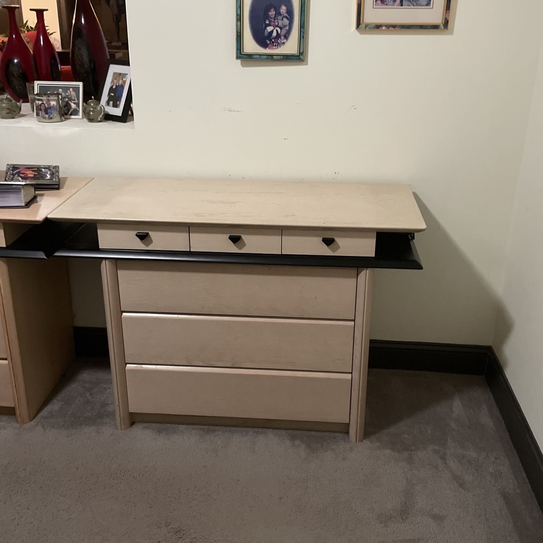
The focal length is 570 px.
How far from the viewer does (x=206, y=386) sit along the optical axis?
192 centimetres

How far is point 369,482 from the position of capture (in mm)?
1793

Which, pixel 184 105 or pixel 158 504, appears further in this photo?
pixel 184 105

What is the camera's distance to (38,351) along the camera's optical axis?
6.78 feet

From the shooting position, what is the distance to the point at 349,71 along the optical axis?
1.99 m

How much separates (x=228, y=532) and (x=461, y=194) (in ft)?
4.61

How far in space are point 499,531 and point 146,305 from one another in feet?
4.05

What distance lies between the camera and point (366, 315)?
5.83ft

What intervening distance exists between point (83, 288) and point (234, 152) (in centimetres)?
87

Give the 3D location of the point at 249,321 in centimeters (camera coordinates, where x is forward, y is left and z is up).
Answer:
(183, 7, -16)

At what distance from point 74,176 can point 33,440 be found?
98 centimetres

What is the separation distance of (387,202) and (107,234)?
2.94 ft

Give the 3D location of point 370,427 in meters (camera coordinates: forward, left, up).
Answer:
(2.04, -0.35, -0.56)

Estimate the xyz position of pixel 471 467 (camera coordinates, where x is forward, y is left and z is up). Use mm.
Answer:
(1850, -648, -632)

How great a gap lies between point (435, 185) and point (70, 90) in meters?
1.44

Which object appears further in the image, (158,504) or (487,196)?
(487,196)

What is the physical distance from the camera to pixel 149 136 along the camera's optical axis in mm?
2137

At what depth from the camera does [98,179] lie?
6.97 feet

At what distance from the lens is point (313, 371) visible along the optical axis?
1890 mm

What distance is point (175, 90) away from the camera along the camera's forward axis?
6.77 feet
